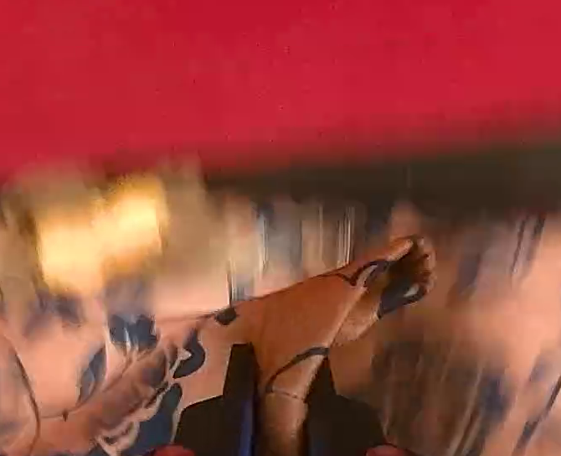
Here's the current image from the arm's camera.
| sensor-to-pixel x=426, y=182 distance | 27.7 cm |
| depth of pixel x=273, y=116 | 27.8 cm |
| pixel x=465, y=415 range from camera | 21.1 cm |
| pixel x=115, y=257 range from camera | 29.7 cm |
